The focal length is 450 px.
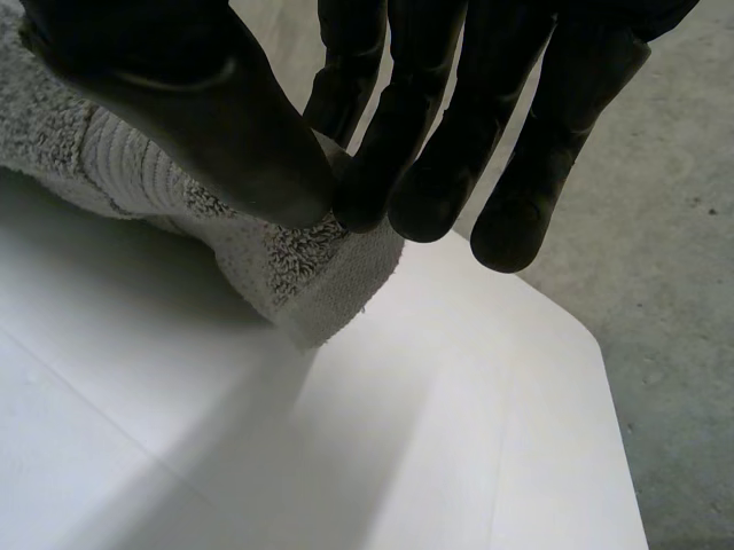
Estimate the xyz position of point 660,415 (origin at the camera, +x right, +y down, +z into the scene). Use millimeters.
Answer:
(430, 209, 647)

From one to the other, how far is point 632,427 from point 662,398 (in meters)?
0.07

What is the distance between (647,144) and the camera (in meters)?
0.55

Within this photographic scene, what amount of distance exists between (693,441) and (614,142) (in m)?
0.44

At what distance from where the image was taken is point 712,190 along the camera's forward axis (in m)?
0.54

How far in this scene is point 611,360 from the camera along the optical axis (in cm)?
64.7

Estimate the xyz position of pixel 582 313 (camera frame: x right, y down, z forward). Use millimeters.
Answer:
(313, 60, 642)

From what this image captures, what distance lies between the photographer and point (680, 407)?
0.63 m

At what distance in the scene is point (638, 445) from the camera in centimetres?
67.2

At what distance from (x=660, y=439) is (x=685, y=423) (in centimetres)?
4.3

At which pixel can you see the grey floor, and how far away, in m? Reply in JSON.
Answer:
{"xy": [677, 285], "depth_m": 0.587}

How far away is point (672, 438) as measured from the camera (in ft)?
2.13

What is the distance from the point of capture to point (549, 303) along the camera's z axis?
0.62 meters

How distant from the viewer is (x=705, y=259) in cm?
56.6

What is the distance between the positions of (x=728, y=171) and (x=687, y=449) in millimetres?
398
